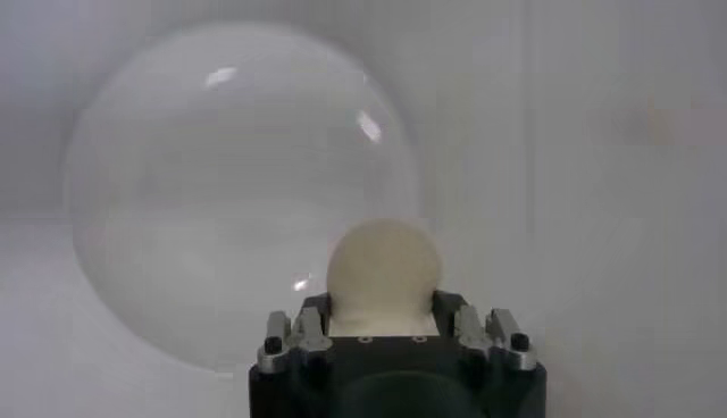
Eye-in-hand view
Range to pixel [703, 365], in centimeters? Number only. 59.8
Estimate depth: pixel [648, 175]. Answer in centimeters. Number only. 56.8
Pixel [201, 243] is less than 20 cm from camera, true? no
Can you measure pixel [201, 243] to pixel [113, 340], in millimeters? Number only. 108
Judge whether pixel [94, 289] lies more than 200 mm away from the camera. yes
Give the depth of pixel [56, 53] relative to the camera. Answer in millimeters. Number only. 295
